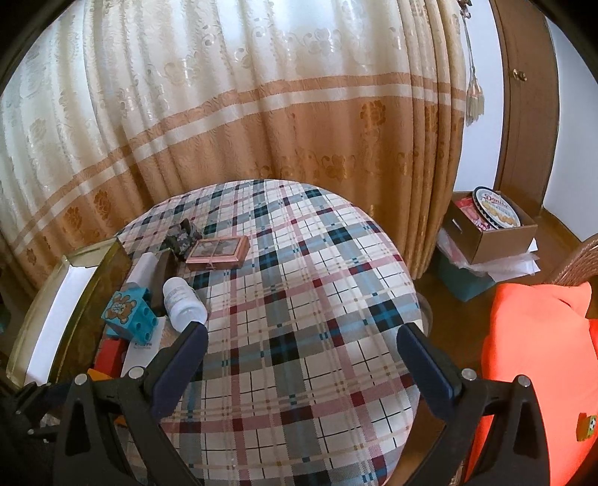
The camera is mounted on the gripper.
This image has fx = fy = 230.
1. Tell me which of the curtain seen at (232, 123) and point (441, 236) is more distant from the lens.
Point (441, 236)
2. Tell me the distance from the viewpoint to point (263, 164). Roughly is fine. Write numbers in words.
Four hundred ninety-eight millimetres
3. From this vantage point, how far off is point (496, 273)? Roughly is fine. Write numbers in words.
Five hundred ninety-eight millimetres
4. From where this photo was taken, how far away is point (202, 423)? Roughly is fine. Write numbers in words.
One hundred twenty-three millimetres
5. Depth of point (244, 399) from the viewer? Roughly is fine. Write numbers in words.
One hundred thirty-seven millimetres
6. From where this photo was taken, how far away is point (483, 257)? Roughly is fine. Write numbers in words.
Six hundred fourteen millimetres
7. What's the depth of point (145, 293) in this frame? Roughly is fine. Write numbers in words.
Two hundred two millimetres
